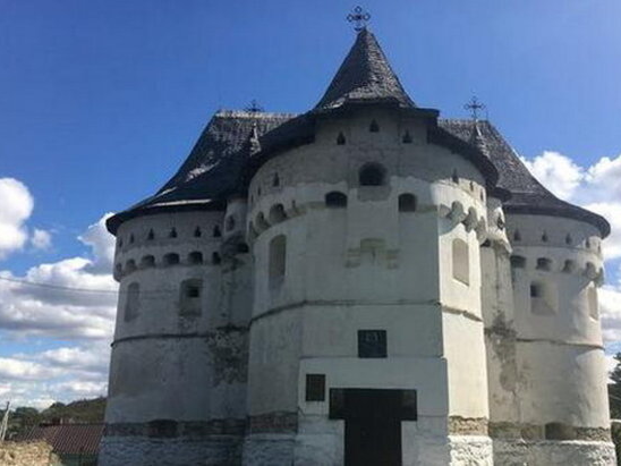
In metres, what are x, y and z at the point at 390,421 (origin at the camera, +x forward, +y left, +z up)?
(18.18, -1.95, -4.59)

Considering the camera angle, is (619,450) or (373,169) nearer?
(373,169)

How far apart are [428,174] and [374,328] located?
446 cm

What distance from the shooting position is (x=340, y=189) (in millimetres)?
19907

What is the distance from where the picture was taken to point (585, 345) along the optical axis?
2527 centimetres

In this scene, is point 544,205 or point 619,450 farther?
point 619,450

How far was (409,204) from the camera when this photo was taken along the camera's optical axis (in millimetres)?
19711

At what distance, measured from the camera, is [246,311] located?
975 inches

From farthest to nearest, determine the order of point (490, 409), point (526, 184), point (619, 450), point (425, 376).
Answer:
point (619, 450) > point (526, 184) > point (490, 409) > point (425, 376)

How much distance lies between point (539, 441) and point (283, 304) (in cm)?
1008

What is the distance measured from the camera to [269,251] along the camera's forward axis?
21.3 m

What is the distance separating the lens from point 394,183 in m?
19.7

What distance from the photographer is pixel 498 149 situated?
29.0 meters

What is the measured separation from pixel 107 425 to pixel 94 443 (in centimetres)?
2041

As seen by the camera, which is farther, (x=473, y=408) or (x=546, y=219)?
(x=546, y=219)

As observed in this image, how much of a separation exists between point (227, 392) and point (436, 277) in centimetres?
882

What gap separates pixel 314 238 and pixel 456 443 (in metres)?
6.27

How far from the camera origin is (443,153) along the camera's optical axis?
20601 millimetres

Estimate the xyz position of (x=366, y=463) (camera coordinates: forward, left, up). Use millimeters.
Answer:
(17983, -1352, -5543)

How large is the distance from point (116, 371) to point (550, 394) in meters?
15.0

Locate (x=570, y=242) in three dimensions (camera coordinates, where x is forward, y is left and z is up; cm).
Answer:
(2612, -918, -32)

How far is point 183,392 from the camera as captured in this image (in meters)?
25.1

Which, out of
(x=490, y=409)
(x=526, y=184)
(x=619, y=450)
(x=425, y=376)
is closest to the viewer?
(x=425, y=376)
